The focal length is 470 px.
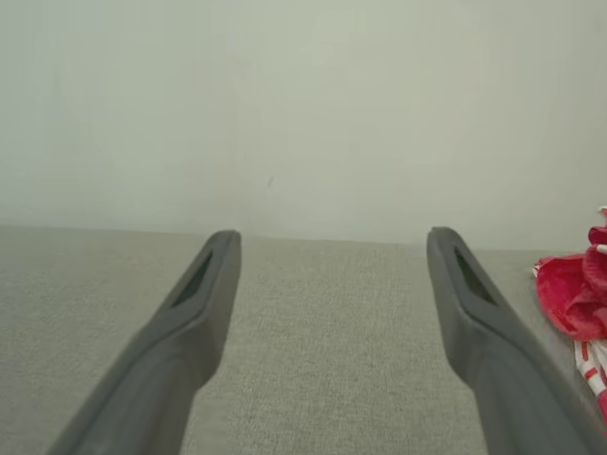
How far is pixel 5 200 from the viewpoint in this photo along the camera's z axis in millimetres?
725

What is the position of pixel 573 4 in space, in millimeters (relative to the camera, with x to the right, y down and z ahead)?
(300, -250, 493)

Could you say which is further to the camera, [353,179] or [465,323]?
[353,179]

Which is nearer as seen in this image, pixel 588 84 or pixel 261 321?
pixel 261 321

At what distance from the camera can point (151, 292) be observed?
1.223 feet

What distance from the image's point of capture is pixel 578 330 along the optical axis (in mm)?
290

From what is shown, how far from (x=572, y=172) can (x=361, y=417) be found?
1.532ft

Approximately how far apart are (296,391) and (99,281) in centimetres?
20.3

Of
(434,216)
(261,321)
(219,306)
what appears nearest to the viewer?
(219,306)

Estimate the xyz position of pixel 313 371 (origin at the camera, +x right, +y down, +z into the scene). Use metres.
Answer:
(0.006, 0.088, 0.288)

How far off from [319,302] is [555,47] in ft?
1.361

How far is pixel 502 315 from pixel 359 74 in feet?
1.722

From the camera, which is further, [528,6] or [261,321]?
[528,6]

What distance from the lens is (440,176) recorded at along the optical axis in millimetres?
594

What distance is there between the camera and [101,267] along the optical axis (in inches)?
16.26

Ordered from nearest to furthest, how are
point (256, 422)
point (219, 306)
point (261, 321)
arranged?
1. point (219, 306)
2. point (256, 422)
3. point (261, 321)

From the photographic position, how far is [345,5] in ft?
1.766

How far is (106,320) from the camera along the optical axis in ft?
1.115

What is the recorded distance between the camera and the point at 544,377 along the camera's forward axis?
6.9 centimetres

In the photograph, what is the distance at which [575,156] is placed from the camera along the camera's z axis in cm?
55.3

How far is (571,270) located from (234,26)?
0.458 m

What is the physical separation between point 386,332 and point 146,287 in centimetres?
19.2

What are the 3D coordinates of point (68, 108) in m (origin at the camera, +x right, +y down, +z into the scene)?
(-0.310, -0.158, 0.651)
